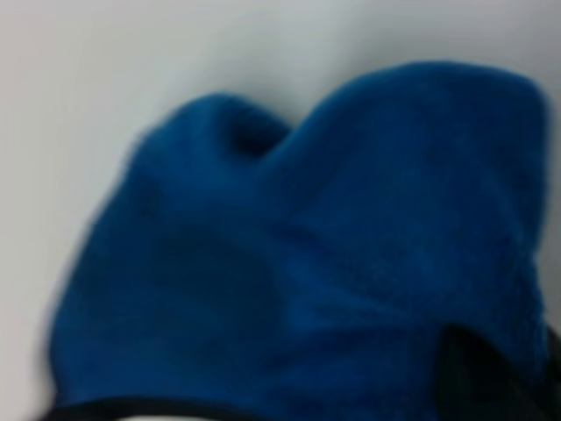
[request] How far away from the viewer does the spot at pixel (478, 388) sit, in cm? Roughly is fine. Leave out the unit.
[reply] 9
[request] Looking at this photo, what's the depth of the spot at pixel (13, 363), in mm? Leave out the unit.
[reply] 192
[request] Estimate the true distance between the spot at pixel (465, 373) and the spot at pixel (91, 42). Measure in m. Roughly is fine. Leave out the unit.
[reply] 0.14
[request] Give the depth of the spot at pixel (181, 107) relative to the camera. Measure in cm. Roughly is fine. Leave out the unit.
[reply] 17
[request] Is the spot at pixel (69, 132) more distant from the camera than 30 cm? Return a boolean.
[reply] False
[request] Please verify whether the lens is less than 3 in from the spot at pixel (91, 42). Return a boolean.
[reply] False
